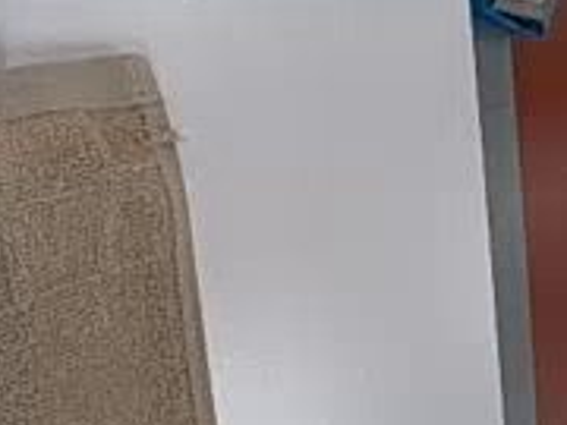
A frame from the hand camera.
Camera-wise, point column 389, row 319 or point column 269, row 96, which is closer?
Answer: point column 269, row 96
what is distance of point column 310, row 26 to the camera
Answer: 292 millimetres
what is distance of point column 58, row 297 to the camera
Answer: 225 millimetres
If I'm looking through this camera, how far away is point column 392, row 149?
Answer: 331 millimetres
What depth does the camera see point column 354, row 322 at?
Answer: 324 millimetres
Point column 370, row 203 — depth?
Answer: 323 millimetres
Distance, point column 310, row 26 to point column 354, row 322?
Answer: 137 millimetres
